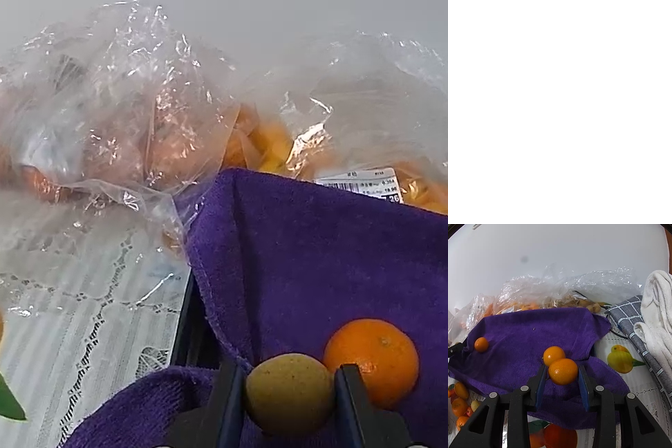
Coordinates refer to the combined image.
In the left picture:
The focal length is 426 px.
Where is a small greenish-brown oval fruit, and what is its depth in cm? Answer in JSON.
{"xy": [290, 394], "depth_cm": 10.8}
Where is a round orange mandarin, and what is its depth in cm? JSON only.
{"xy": [380, 355], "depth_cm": 16.3}
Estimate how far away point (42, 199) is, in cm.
22.4
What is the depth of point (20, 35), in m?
0.285
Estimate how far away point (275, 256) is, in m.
0.230
